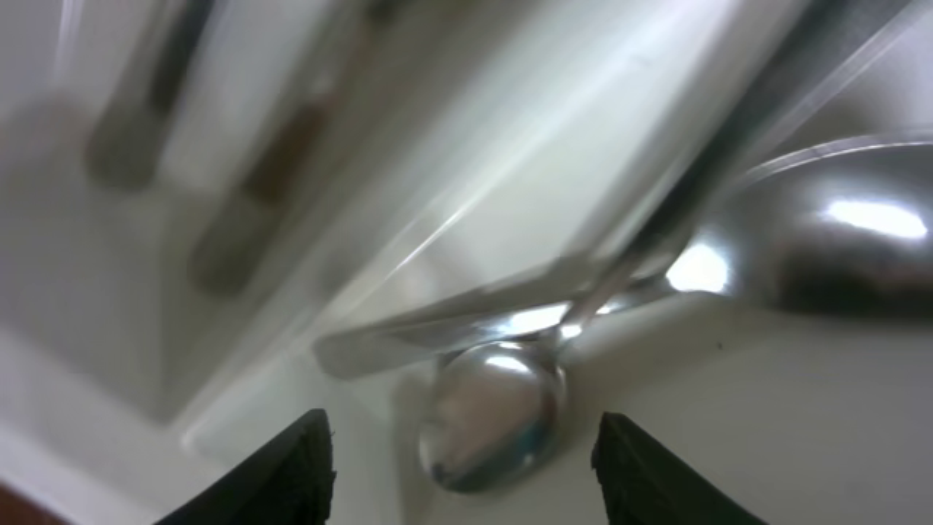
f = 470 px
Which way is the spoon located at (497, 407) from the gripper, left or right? Right
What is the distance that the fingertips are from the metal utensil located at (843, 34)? Around 0.099 metres
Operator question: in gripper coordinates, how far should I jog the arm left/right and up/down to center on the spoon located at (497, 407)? Right 0.011 metres, then down 0.032 metres
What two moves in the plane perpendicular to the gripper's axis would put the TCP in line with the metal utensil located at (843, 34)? Right 0.065 metres, then up 0.073 metres
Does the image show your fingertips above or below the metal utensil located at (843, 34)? Below
